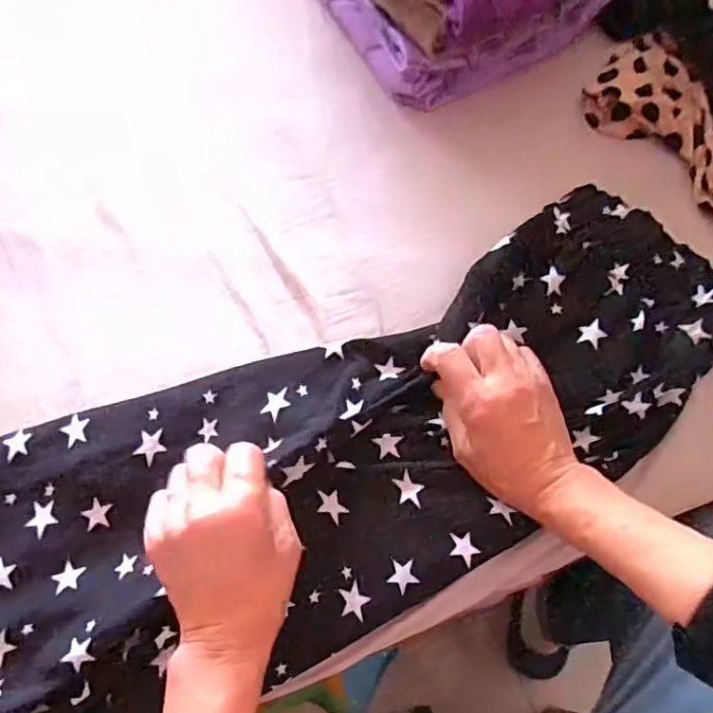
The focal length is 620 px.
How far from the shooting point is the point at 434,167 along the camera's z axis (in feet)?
1.90

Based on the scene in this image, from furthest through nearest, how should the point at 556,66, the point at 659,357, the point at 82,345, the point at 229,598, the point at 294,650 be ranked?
the point at 556,66, the point at 82,345, the point at 659,357, the point at 294,650, the point at 229,598

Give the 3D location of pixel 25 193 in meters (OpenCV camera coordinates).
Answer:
(-0.287, -0.132, 0.586)

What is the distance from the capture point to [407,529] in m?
0.42

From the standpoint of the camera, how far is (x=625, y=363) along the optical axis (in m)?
0.45

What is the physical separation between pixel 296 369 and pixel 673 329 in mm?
278

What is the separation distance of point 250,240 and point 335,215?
7.4cm

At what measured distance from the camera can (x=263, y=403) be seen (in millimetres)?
460

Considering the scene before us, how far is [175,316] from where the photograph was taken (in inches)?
20.63

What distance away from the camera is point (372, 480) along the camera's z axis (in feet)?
1.43

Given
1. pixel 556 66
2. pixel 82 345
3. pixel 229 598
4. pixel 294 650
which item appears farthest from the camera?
pixel 556 66

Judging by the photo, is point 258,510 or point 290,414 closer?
point 258,510

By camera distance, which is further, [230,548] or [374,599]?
[374,599]

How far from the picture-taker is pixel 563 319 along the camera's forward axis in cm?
47.2

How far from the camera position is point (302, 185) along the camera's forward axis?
22.43 inches

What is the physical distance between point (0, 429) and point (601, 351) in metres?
0.46

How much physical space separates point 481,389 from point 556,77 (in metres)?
0.32

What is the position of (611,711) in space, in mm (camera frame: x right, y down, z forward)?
(194, 271, 420)

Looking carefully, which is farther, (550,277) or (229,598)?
(550,277)

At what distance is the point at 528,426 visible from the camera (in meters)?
0.41

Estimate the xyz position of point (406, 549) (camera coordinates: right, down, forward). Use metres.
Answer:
(0.035, 0.139, 0.416)

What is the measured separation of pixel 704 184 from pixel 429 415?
0.939 ft

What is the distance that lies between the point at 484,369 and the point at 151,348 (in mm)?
266
